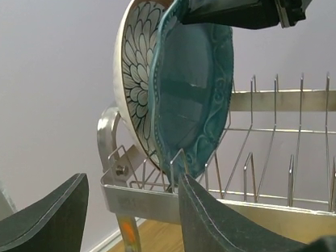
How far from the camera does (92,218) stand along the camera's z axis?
70.2 cm

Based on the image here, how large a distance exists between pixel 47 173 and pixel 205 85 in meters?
0.408

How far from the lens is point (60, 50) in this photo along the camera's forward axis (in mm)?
598

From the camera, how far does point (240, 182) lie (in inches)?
28.99

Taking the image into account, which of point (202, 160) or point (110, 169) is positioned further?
point (202, 160)

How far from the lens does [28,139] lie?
575 millimetres

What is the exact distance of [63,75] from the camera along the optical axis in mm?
610

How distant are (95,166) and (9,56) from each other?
28.8 centimetres

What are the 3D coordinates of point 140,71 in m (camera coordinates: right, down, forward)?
(-0.027, -0.052, 0.305)

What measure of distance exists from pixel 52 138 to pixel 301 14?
502 mm

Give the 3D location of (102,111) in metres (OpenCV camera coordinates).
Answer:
(-0.145, -0.031, 0.691)

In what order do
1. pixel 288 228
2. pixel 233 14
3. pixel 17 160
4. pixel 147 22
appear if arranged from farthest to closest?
pixel 17 160, pixel 147 22, pixel 233 14, pixel 288 228

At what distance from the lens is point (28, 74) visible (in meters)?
0.558

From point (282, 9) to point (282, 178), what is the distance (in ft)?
1.611

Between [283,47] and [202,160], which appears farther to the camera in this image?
[283,47]

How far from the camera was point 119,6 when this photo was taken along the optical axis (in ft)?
2.239

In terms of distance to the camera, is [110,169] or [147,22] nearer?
[110,169]

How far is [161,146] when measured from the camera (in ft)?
0.907

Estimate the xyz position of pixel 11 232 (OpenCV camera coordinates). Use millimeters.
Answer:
(-40, 27, 77)

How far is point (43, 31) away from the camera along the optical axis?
1.858ft

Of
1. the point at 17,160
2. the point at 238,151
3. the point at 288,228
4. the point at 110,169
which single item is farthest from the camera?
the point at 238,151

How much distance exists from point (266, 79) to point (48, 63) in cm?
41.1

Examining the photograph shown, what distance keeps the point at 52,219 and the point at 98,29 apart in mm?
617
